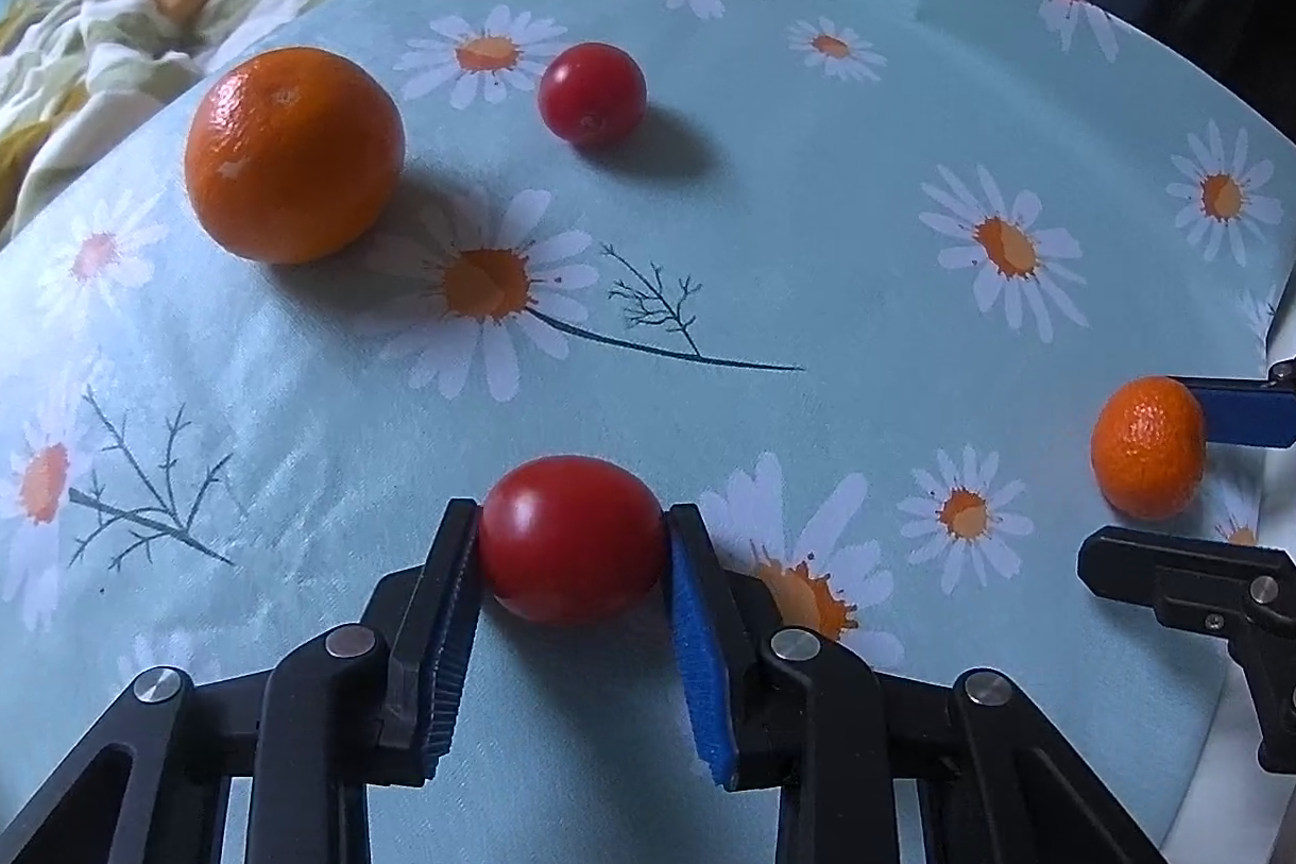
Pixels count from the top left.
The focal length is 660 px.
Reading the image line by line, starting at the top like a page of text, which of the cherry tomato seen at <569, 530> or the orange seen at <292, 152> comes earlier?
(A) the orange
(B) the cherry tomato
A
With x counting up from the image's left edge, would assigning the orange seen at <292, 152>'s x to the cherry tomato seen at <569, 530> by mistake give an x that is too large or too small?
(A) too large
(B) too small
B
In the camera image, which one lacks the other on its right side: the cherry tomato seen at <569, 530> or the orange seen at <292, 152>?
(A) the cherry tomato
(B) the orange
A
